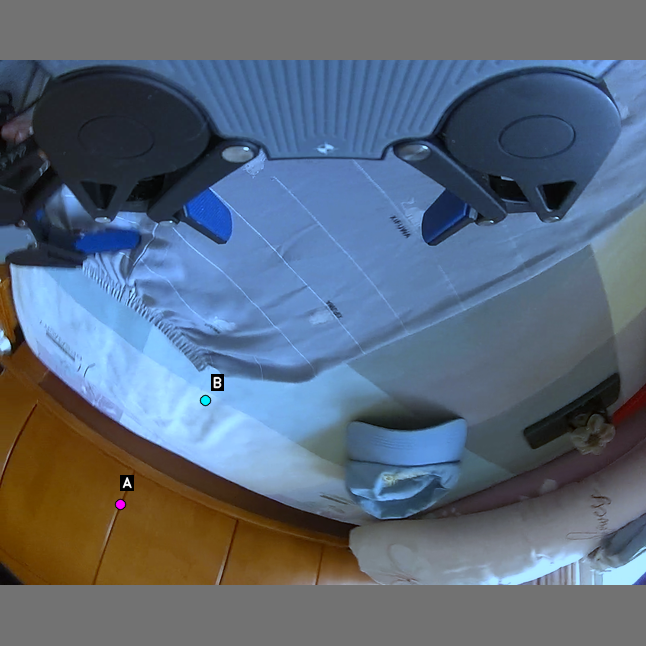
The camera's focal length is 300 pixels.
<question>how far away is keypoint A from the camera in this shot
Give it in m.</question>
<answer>about 0.404m</answer>
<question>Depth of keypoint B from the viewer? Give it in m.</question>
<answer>about 0.357m</answer>
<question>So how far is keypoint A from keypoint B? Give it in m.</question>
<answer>about 0.373m</answer>
